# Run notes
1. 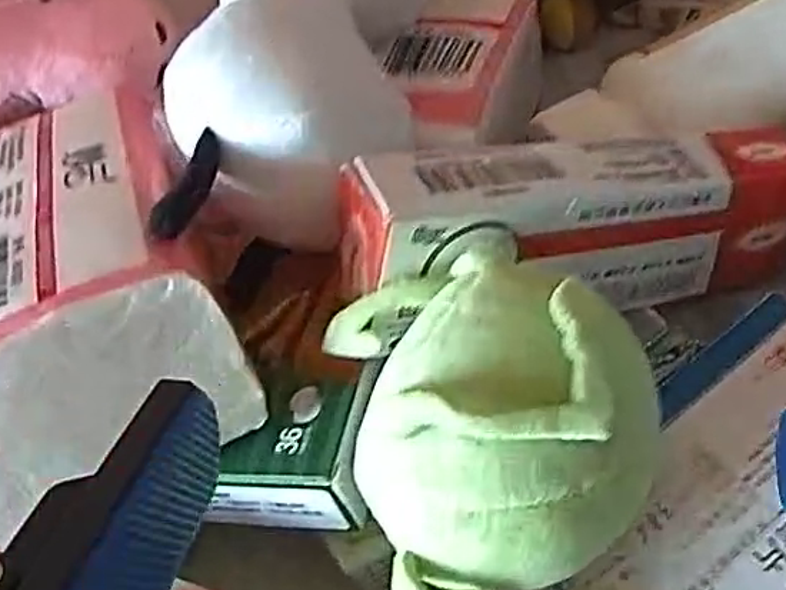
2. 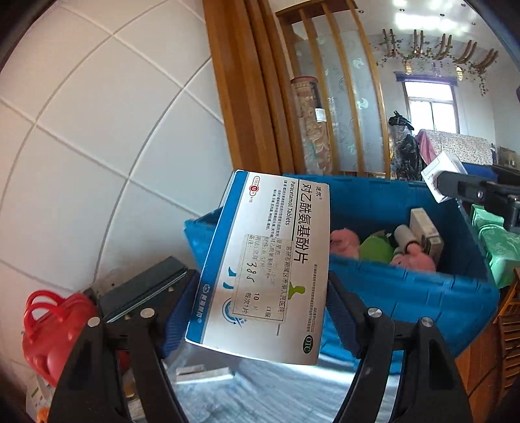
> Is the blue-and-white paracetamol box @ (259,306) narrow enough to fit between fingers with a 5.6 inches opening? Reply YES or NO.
YES
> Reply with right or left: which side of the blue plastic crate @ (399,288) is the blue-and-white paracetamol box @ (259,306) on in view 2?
left
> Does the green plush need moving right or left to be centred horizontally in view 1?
left
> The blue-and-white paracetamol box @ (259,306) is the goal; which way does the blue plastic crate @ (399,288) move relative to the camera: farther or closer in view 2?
closer
